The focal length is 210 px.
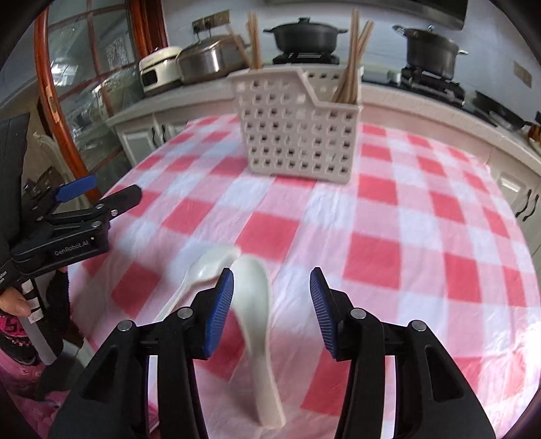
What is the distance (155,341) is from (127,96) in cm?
166.3

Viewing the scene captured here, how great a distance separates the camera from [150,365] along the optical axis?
12.7 centimetres

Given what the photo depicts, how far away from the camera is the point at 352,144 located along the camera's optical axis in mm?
213

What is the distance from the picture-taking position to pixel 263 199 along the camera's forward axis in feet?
0.842

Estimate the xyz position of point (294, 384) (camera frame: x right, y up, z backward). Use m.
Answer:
(0.016, -0.116, -0.116)

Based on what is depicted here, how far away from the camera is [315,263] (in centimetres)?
18.6

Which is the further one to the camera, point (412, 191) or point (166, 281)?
point (412, 191)

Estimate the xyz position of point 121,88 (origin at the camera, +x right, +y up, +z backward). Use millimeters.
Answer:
(-1068, 958, -949)

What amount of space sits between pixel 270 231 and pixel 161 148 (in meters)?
0.414

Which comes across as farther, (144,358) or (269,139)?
(269,139)

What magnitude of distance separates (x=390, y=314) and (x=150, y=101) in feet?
3.261

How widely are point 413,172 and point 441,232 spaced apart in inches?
5.14

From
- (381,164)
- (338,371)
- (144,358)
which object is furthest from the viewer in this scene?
(381,164)

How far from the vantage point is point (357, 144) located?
0.344 metres

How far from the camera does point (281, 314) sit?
0.157 metres

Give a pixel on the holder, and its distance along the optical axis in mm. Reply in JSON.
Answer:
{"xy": [298, 128], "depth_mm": 222}

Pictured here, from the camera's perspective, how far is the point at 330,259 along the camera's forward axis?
0.188m

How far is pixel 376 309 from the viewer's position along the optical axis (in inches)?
5.81
